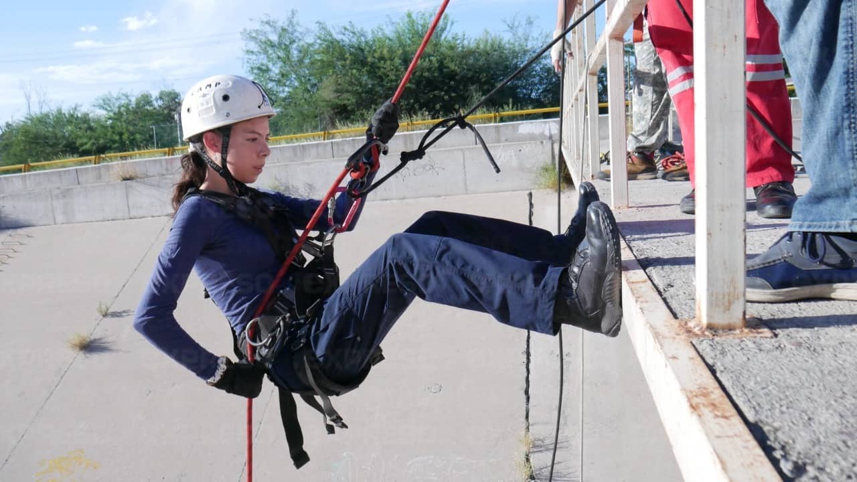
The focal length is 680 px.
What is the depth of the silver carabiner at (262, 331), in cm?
258.8
